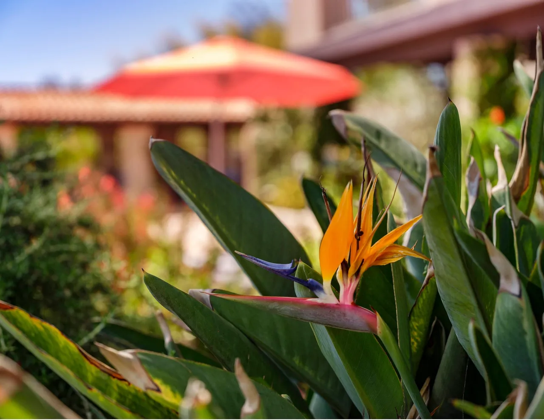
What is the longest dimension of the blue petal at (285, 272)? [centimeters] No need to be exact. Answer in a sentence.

The length of the blue petal at (285, 272) is about 11 centimetres.

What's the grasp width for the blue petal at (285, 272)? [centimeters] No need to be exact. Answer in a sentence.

Side to side, the width of the blue petal at (285, 272) is about 2 centimetres.

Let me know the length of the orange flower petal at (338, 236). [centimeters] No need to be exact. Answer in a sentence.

Lengthwise, the orange flower petal at (338, 236) comes in at around 12 centimetres.

